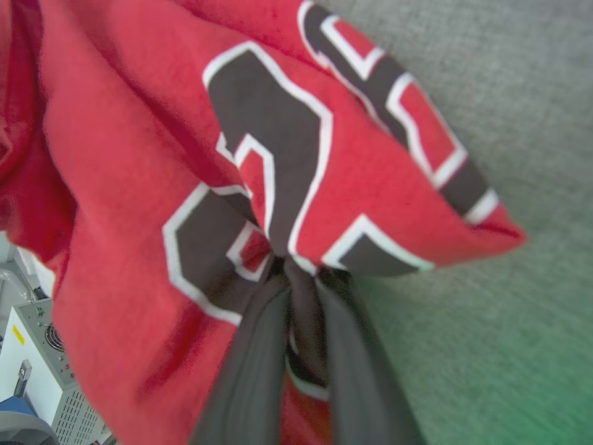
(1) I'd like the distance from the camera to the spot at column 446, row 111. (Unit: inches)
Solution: It's 3 inches away.
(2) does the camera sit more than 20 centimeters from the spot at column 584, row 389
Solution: no
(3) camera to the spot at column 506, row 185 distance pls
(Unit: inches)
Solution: It's roughly 3 inches from the lens.
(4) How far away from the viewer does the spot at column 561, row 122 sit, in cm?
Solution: I'd say 6 centimeters.
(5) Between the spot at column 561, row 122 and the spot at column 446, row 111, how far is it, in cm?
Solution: Around 2 centimeters, point to point.
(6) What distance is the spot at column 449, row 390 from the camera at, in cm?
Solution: Roughly 8 centimeters from the viewpoint.
